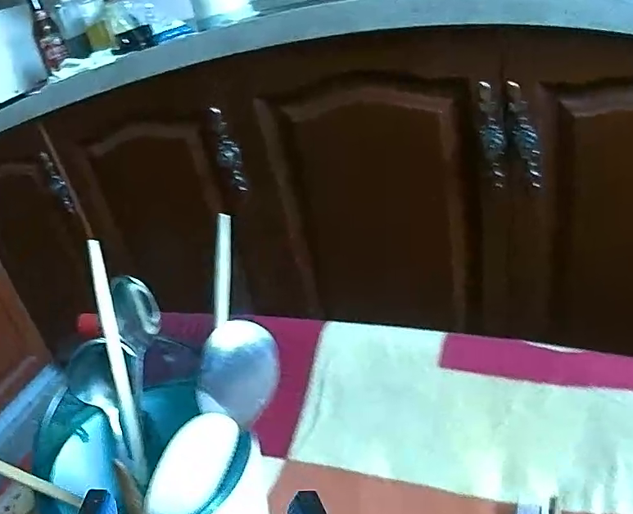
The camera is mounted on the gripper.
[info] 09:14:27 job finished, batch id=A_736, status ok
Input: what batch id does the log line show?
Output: A_736
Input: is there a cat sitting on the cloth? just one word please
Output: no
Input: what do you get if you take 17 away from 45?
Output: taking 17 away from 45 leaves 28.
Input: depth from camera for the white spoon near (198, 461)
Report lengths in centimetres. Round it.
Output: 19 cm
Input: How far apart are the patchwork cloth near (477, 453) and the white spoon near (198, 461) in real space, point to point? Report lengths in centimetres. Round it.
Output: 21 cm
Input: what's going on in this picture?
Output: a container full of spoons and other utensils sits by a colourful patchwork-style cloth, with a row of cabinets and a countertop behind.
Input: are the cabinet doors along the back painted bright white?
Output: no, they're dark brown
